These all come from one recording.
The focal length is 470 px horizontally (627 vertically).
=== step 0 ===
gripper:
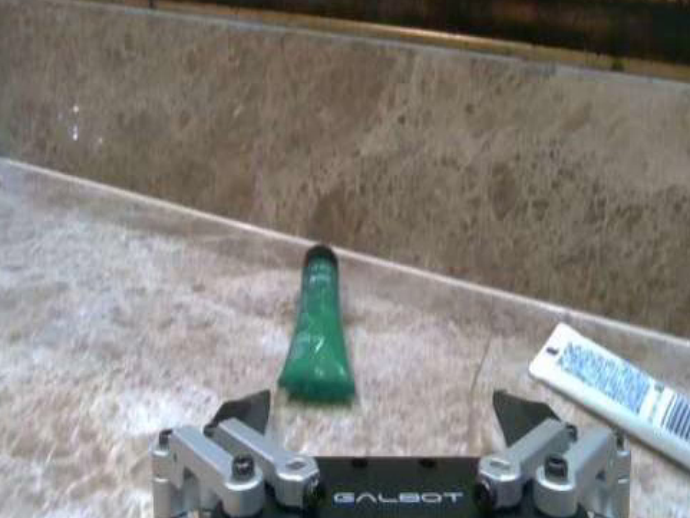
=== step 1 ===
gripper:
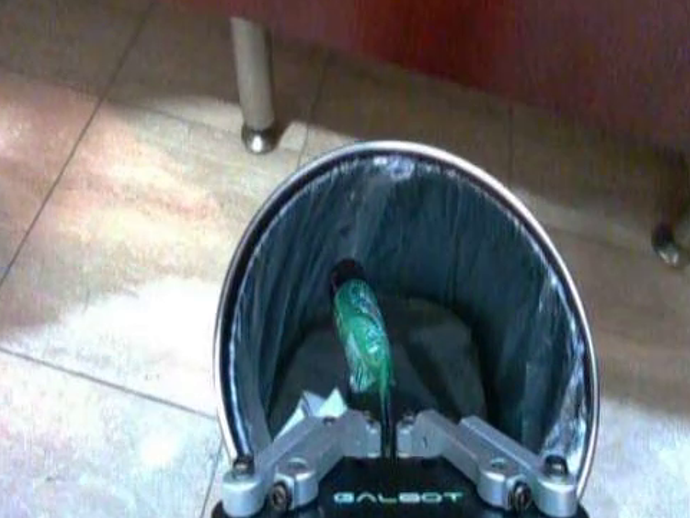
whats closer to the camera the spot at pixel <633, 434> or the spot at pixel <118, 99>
the spot at pixel <633, 434>

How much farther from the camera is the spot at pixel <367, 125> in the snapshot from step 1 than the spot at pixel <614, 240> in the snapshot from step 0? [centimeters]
44.4 cm

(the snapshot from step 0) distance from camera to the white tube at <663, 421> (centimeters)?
21.0 cm

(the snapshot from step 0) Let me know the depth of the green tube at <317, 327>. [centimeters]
24.8 cm

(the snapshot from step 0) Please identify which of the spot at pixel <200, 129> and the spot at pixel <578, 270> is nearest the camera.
the spot at pixel <578, 270>

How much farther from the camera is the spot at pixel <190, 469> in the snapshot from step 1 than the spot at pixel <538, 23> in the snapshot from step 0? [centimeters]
23.9 cm

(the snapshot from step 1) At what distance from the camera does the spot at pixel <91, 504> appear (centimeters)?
50.5 cm

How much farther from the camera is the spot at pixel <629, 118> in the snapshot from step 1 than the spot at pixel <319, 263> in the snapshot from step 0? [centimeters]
17.7 cm

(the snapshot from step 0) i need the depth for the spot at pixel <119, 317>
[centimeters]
27.1 cm

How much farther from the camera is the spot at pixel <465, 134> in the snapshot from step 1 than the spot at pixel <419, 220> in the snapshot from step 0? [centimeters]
40.1 cm

